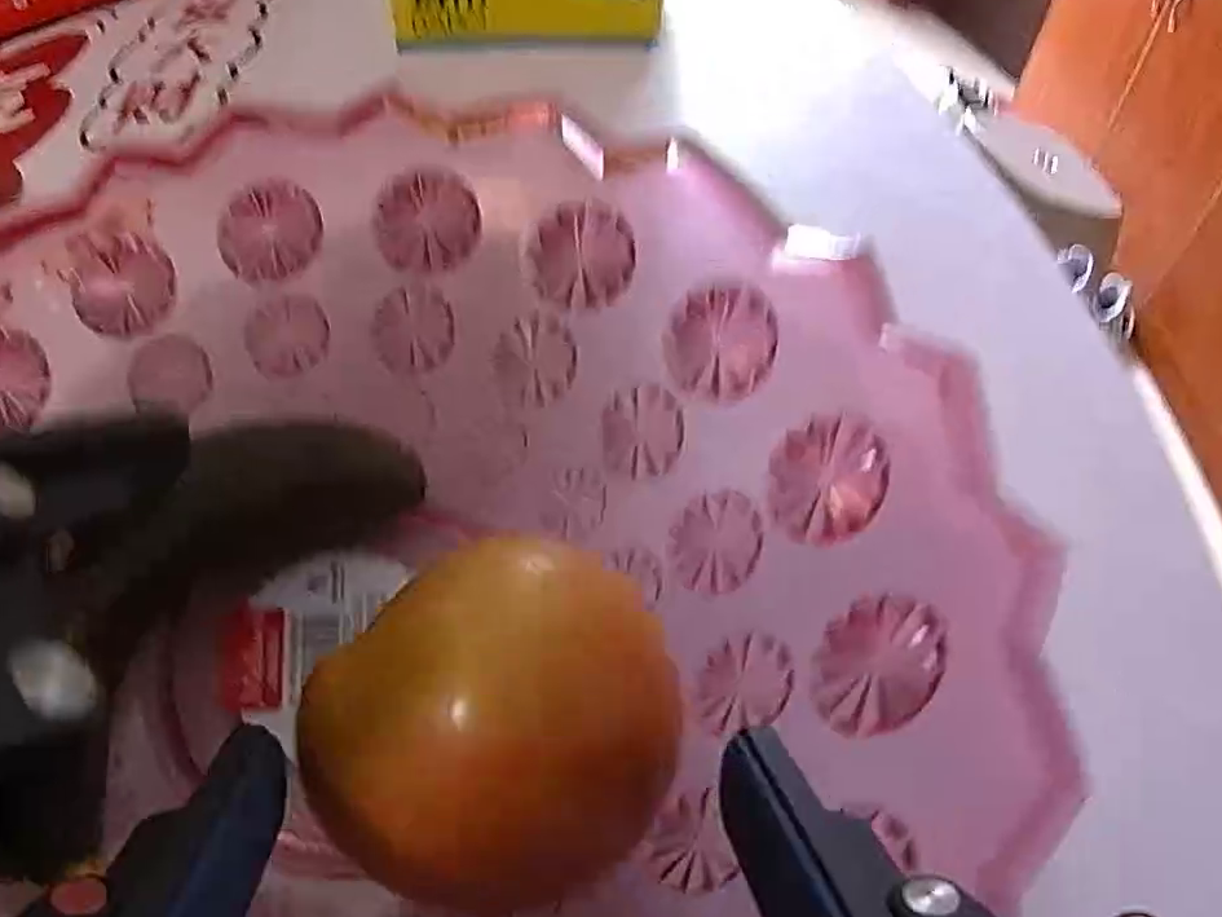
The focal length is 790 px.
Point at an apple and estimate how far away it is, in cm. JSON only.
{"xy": [494, 719], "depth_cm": 10.6}
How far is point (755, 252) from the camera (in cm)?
17.4
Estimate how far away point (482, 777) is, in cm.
10.5
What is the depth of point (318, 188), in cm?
19.7
